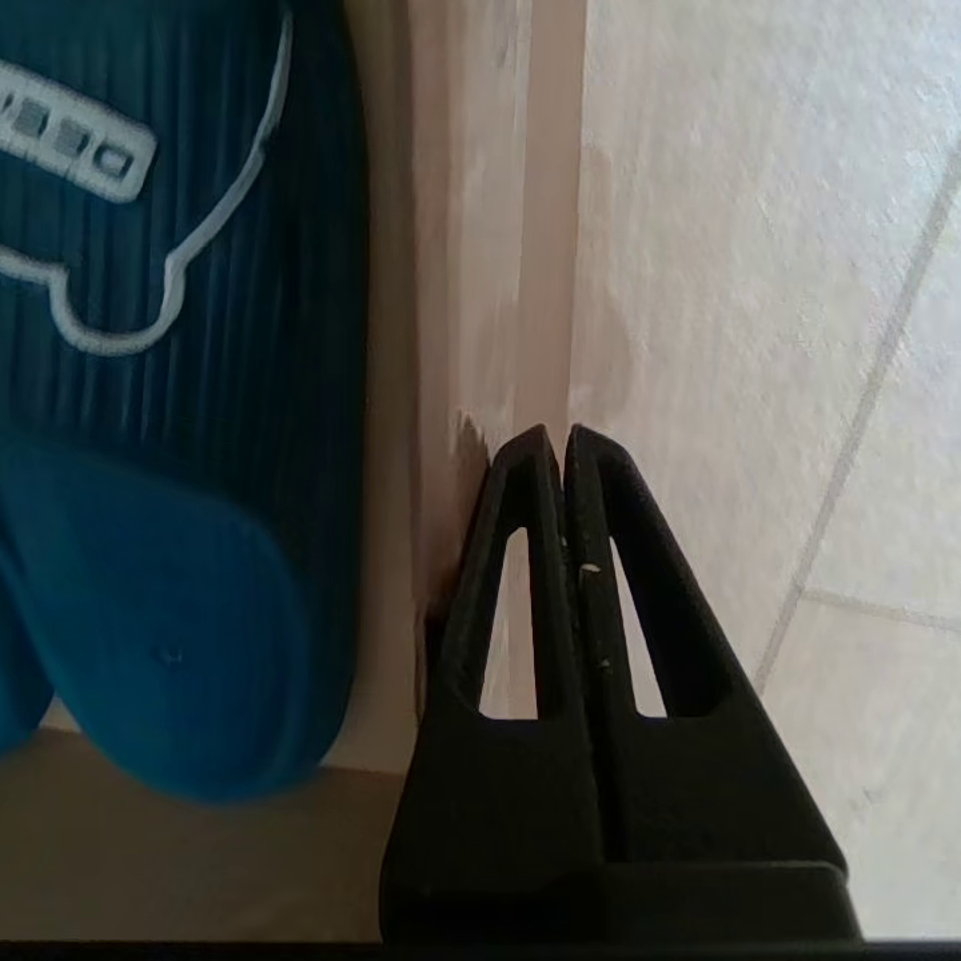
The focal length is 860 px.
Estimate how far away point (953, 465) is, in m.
0.209
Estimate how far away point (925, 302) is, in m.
0.192
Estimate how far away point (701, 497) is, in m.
0.226
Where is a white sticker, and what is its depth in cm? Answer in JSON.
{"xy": [31, 118], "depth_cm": 15.4}
